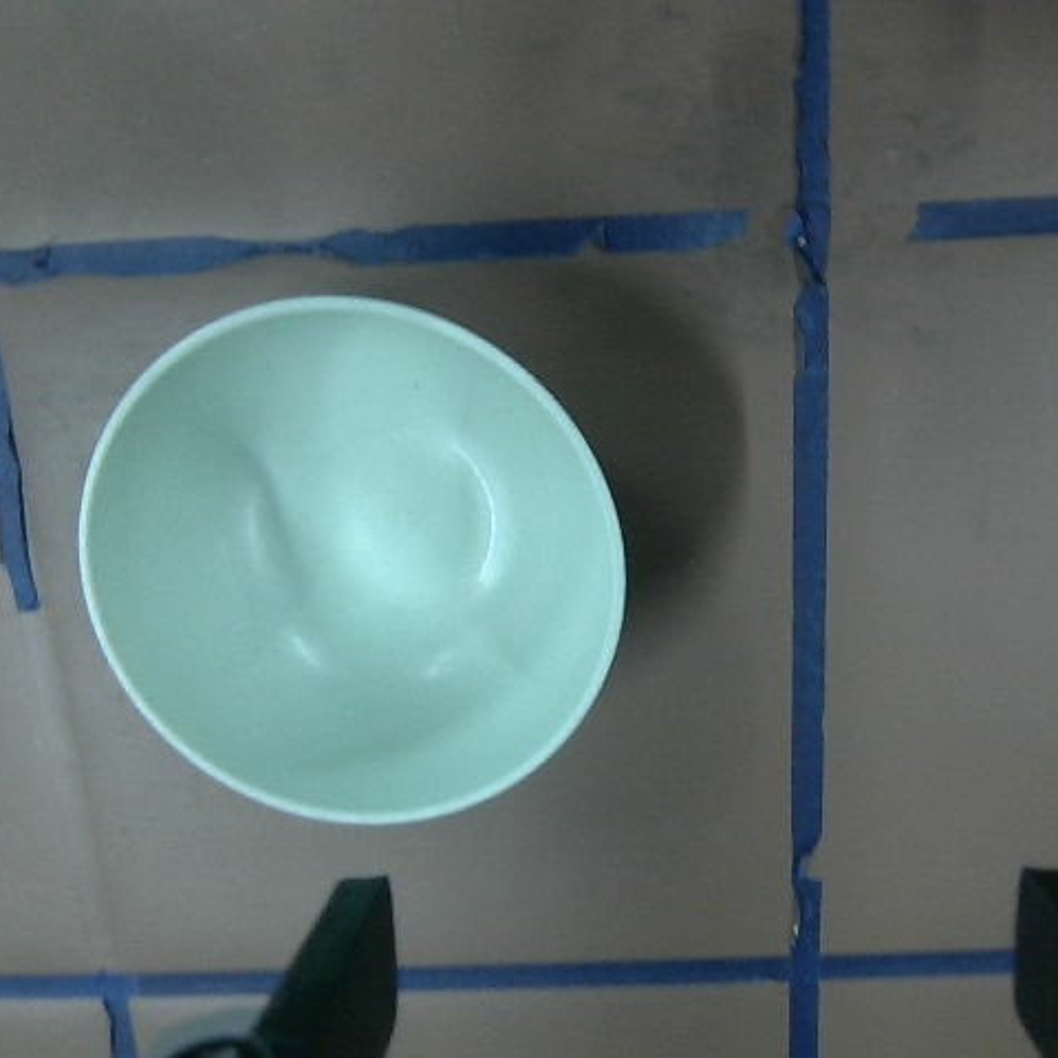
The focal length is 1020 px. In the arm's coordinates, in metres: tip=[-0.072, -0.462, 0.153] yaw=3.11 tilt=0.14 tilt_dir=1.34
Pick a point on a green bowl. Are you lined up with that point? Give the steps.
Green bowl: at (358, 563)
Where the gripper would land: (678, 609)
Offset right in the picture: about -0.095 m
Offset up in the picture: about 0.017 m
Picture right, in the arm's axes = (cos(yaw), sin(yaw)) = (cos(3.11), sin(3.11)) = (-1.000, 0.032)
Picture up, in the arm's axes = (-sin(yaw), cos(yaw)) = (-0.032, -1.000)
Move = offset right * picture right + offset up * picture up = -0.095 * (-1.000, 0.032) + 0.017 * (-0.032, -1.000) = (0.094, -0.020) m
Goal = tip + move = (-0.072, -0.462) + (0.094, -0.020) = (0.022, -0.482) m
Length of the move = sqrt(0.094^2 + (-0.020)^2) = 0.096 m
Lined up (within 0.02 m)? 0.096 >= 0.02, so no
